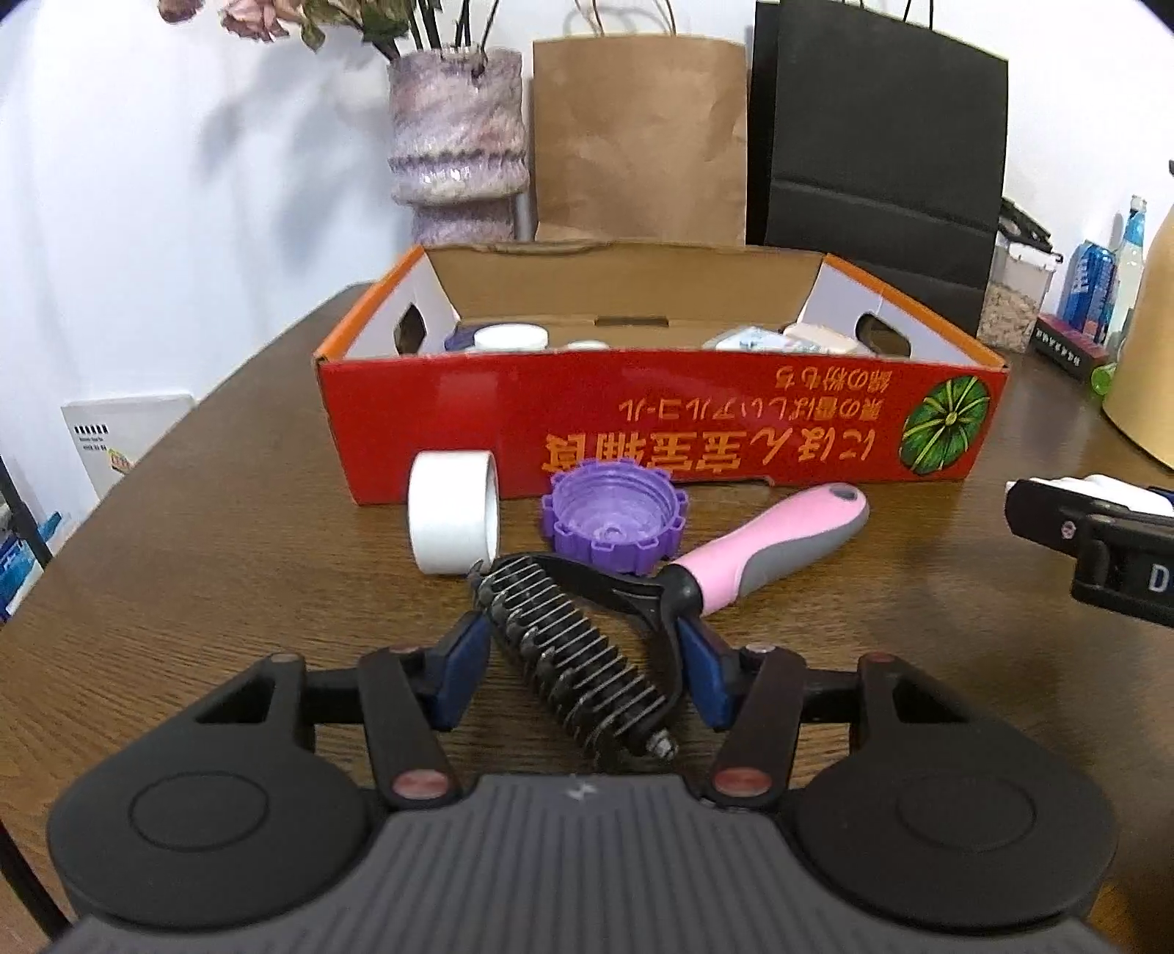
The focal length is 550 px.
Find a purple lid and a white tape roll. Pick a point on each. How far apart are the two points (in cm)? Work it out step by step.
Purple lid: at (609, 514), depth: about 20.1 cm
White tape roll: at (450, 485), depth: about 17.8 cm
Offset across the image: about 5.5 cm
Depth offset = 20.1 - 17.8 = 2.3 cm
Straight-line distance = sqrt(offset across the image^2 + depth offset^2) = sqrt(5.5^2 + 2.3^2) = 6.0 cm
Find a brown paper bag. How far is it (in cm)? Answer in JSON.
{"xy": [637, 120], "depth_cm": 42.1}
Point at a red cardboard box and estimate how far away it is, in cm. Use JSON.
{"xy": [679, 405], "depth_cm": 21.2}
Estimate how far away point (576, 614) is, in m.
0.157
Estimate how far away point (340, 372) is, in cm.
18.9
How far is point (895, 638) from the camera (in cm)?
17.5
